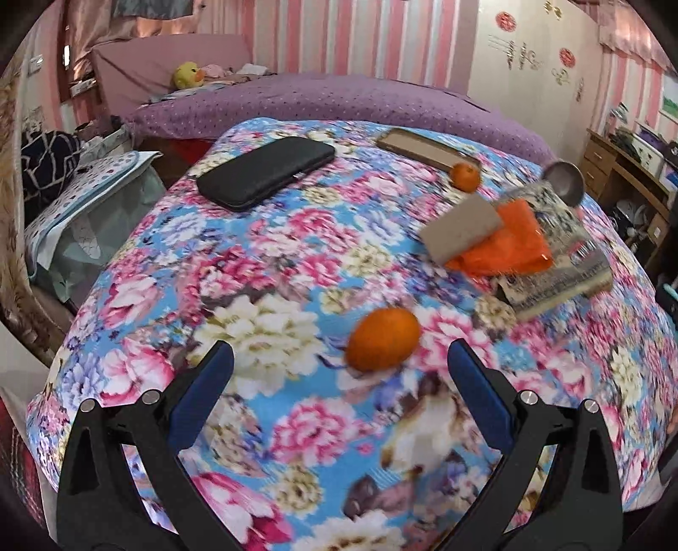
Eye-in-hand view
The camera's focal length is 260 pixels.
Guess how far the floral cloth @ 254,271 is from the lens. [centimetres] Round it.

about 16 cm

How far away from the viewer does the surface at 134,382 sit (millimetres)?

about 97 mm

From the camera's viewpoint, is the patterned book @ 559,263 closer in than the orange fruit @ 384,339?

no

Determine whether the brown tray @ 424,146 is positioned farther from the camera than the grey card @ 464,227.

yes

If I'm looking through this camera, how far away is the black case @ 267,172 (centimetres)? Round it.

about 23 cm

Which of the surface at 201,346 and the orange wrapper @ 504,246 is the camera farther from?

the orange wrapper @ 504,246

